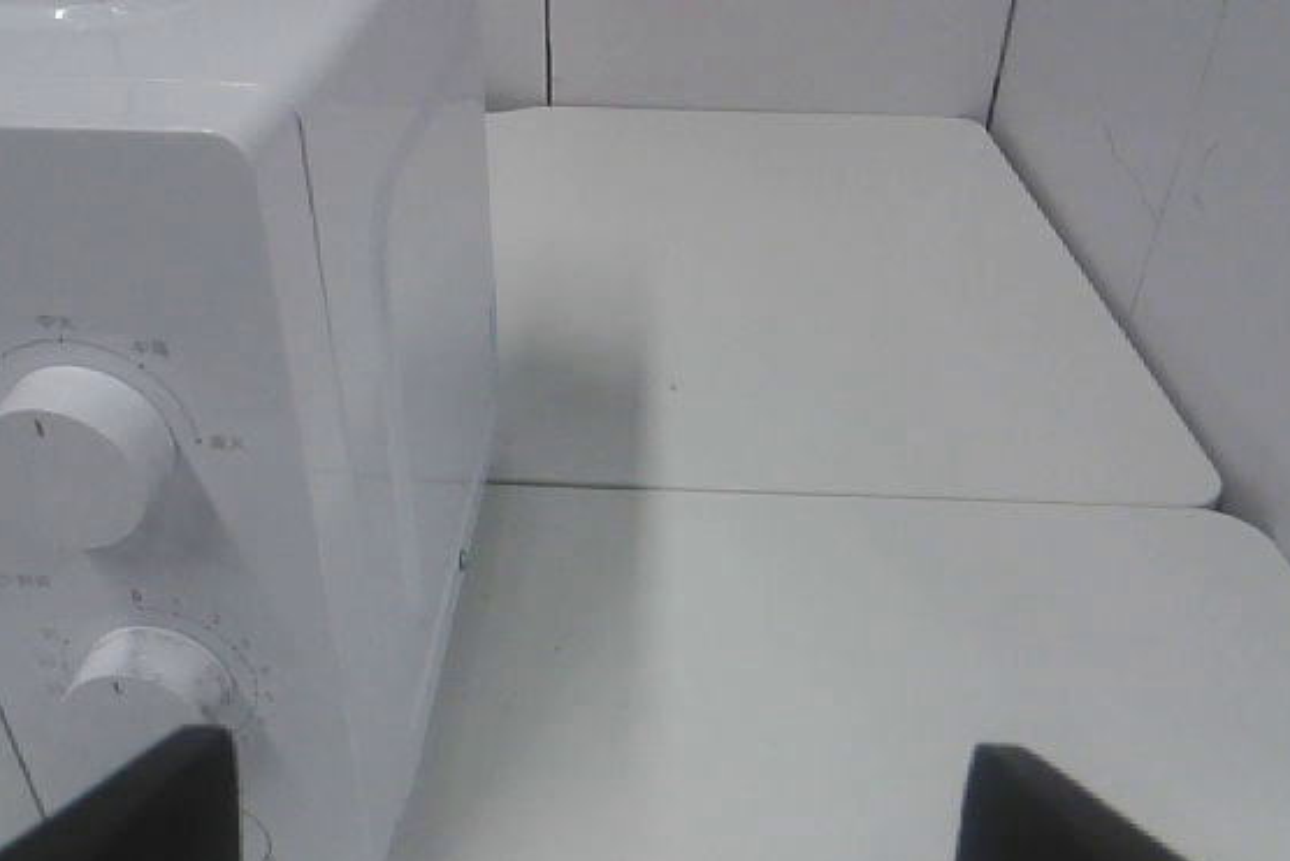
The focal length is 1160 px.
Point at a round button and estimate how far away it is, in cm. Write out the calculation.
Location: (77, 453)
Edges: (31, 527), (114, 379)
Size in pixels = √((114 − 31)² + (527 − 379)²) = 170 px
Actual size ≈ 3.8 cm
Depth = focal length × actual size ÷ size in pixels = 1160 × 3.8 ÷ 170 = 25.9 cm
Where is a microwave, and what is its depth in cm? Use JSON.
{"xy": [184, 365], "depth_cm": 24.9}
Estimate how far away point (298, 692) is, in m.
0.304
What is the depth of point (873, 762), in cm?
42.3
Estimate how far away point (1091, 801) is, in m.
0.104
